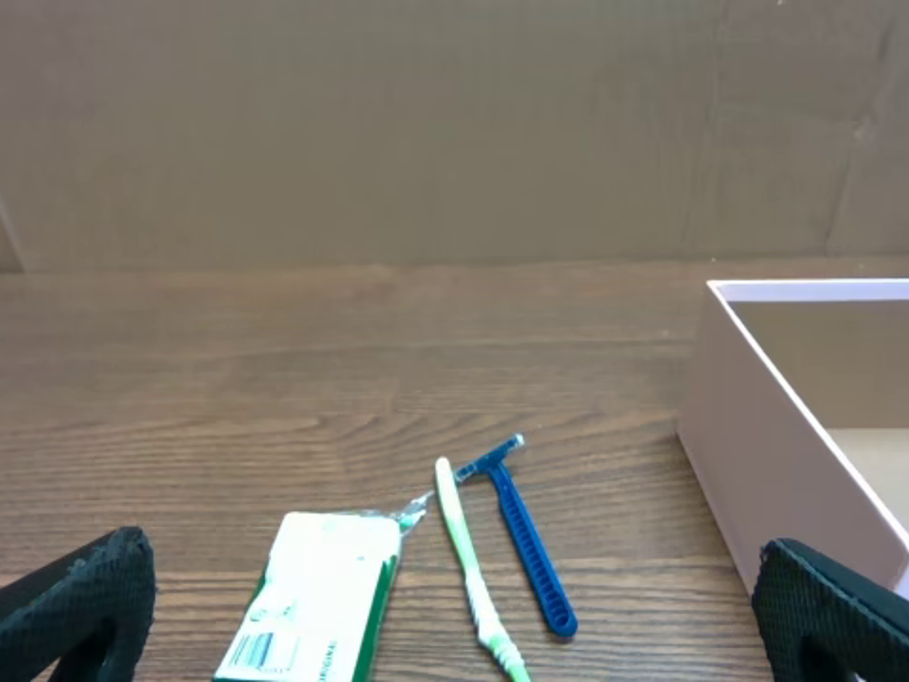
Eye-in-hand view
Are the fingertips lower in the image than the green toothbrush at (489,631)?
No.
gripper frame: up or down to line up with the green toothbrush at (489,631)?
In the gripper's frame, the vertical direction toward the green toothbrush at (489,631) is down.
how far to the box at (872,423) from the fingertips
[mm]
About 381 mm.
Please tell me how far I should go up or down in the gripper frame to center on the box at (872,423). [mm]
The TCP, moving up or down in gripper coordinates to center on the box at (872,423), needs to go 138 mm down.
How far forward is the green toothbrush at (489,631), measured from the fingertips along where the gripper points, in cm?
10.7 cm or so.
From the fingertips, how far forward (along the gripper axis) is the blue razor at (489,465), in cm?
About 21.2 cm, forward only.
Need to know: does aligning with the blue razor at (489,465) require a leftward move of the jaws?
no
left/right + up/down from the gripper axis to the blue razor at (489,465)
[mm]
The sideways and vertical offset from the gripper's axis to the blue razor at (489,465) is 17 mm right and 143 mm down.
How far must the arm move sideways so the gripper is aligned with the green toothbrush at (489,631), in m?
0.013 m right to line up with the green toothbrush at (489,631).
